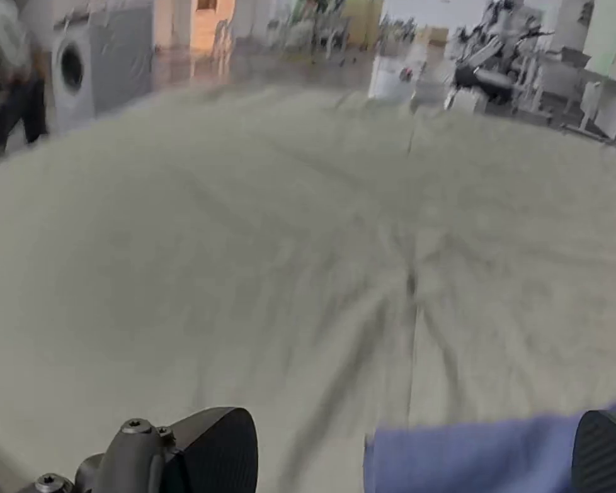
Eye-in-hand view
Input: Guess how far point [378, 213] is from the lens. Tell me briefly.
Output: About 44.9 centimeters from the camera.
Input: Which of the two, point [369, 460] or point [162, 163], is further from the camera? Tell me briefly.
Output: Point [162, 163], by depth.
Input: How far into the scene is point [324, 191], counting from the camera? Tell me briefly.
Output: Point [324, 191] sits about 49.7 centimeters away.
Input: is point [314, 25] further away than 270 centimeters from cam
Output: Yes.
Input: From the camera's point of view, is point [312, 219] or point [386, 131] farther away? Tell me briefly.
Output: point [386, 131]
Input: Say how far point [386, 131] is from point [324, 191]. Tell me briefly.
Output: Estimated: 32.5 centimeters.
